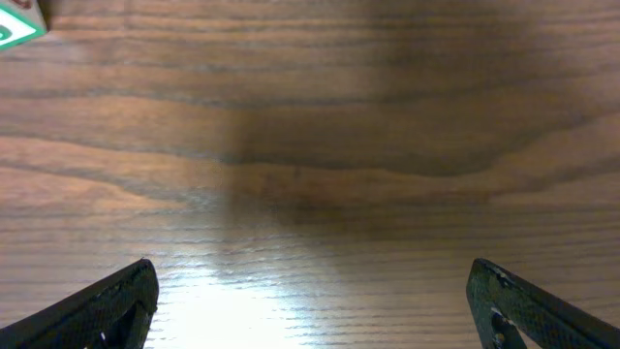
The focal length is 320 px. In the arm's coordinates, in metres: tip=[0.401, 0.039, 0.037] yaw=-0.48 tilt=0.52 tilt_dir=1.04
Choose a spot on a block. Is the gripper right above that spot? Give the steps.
Block: pixel (22, 23)
Going straight down, the gripper lands at: (304, 260)
Error right in the image ≈ -0.125 m
Error up in the image ≈ 0.104 m
Image right, in the arm's axes = (cos(yaw), sin(yaw)) = (cos(-0.48), sin(-0.48)) = (0.887, -0.462)
Image up, in the arm's axes = (-sin(yaw), cos(yaw)) = (0.462, 0.887)
Move = error right × image right + error up × image up = -0.125 × (0.887, -0.462) + 0.104 × (0.462, 0.887) = (-0.063, 0.150) m
Goal = tip + move = (0.401, 0.039) + (-0.063, 0.150) = (0.338, 0.189) m
Distance to move = √((-0.063)² + 0.150²) = 0.163 m
Lined up (within 0.02 m)? 0.163 ≥ 0.02, so no
